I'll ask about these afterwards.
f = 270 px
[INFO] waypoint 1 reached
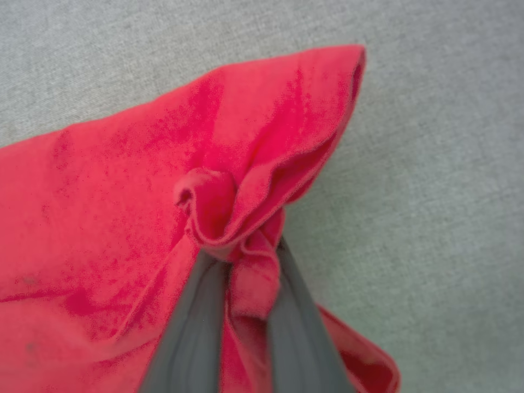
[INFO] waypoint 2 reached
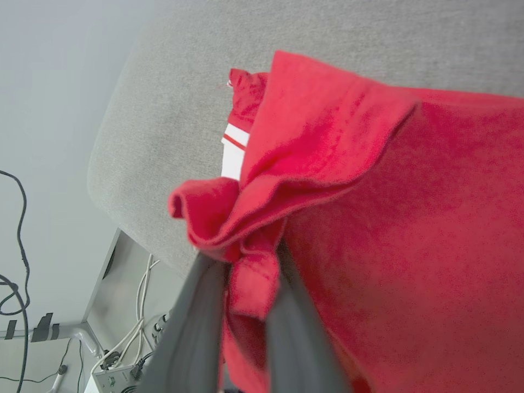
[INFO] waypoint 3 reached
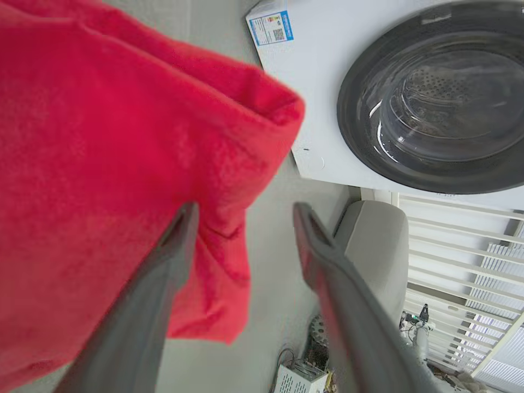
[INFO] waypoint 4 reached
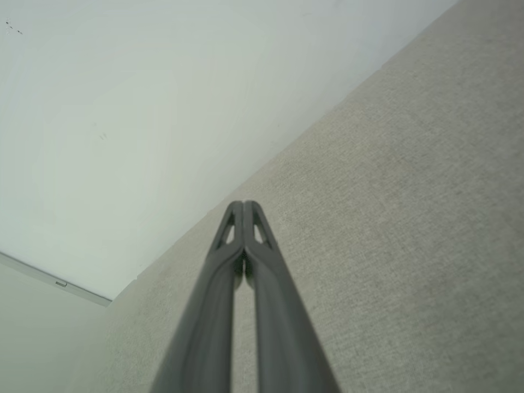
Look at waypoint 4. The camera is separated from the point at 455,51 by 0.276 metres.
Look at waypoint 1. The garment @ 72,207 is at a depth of 0.118 metres.
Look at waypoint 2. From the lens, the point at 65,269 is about 0.917 metres away.
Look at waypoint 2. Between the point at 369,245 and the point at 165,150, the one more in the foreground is the point at 369,245.
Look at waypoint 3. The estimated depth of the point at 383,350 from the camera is 0.059 metres.
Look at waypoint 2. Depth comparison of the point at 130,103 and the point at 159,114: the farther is the point at 130,103.
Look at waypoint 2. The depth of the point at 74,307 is 1.009 metres.
